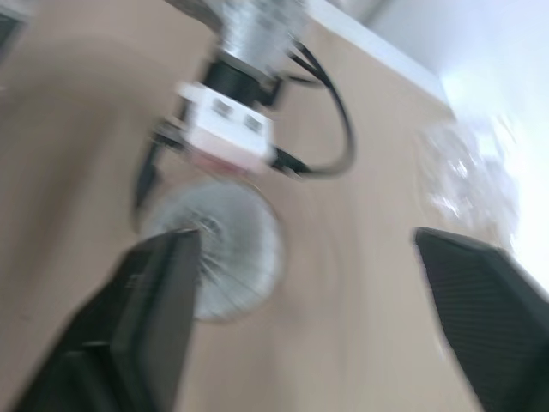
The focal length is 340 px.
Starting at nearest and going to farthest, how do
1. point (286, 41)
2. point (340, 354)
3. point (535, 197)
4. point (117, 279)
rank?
point (117, 279)
point (286, 41)
point (340, 354)
point (535, 197)

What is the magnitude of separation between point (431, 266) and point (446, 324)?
0.016 meters

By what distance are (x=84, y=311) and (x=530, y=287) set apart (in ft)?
0.277

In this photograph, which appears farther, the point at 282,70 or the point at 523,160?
the point at 523,160

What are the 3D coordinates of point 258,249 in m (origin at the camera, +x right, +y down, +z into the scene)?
(-0.016, 0.040, 0.332)

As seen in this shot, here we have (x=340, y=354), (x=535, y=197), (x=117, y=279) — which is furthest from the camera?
(x=535, y=197)

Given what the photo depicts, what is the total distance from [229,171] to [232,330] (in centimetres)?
15.7

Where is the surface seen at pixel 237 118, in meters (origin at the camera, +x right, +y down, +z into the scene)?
(-0.021, -0.049, 0.183)

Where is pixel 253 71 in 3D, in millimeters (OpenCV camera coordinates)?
(-15, -91, 223)

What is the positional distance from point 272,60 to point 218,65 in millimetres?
37

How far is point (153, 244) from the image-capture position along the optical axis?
0.079 meters

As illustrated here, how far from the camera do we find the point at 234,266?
0.310 metres

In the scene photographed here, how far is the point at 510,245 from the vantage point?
62.2cm

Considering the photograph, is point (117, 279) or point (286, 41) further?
point (286, 41)

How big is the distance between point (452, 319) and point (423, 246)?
23mm

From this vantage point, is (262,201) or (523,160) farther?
(523,160)

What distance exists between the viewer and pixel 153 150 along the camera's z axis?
0.238m

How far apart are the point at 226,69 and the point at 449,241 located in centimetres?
18.8

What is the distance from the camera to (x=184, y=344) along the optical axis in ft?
0.273

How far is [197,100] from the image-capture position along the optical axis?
178 mm

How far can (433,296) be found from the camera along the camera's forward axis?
93 millimetres

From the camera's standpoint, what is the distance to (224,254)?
309 millimetres

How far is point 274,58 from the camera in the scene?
223 millimetres
